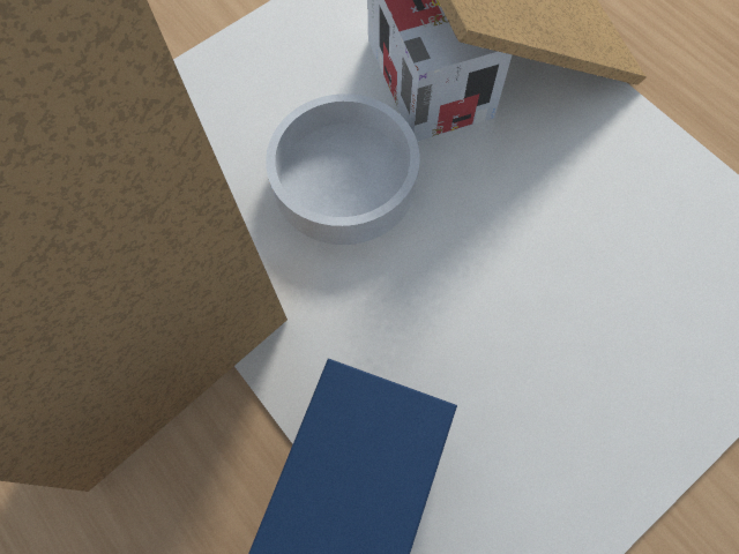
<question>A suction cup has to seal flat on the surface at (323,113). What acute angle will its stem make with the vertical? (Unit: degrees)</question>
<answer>about 90 deg</answer>
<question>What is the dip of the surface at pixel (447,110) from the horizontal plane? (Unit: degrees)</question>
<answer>about 90 deg</answer>
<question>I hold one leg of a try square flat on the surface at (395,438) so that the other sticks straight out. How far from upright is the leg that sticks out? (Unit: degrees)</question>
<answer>about 0 deg</answer>
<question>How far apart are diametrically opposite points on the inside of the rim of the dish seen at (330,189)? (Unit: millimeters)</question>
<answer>about 66 millimeters</answer>
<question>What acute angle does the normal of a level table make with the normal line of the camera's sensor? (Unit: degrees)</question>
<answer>about 22 deg</answer>
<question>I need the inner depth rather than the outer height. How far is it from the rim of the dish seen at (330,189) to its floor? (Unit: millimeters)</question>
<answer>about 19 millimeters</answer>
